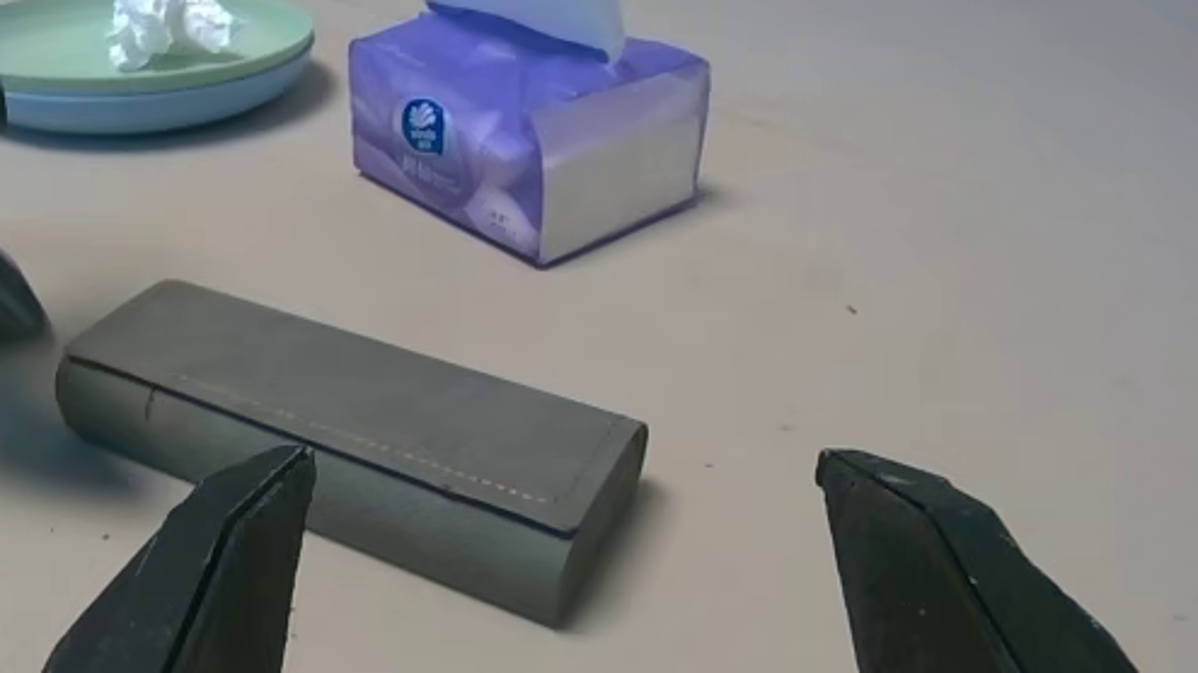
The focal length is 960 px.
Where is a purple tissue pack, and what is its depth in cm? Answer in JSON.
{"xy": [550, 148], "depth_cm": 33.5}
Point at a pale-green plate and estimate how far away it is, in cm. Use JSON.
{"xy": [27, 44], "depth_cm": 51.7}
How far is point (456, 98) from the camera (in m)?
0.355
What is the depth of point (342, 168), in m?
0.426
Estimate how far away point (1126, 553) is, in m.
0.244
